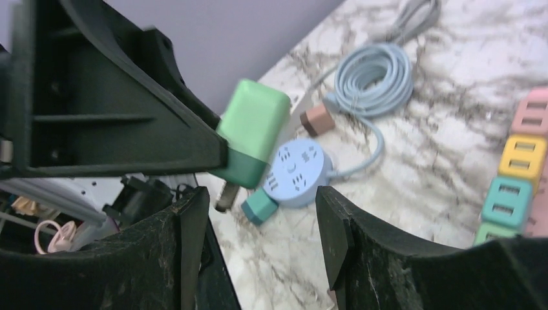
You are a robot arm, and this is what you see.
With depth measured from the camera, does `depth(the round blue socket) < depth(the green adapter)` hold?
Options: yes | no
no
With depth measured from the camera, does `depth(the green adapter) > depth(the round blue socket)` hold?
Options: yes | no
no
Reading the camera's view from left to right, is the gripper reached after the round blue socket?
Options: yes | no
no
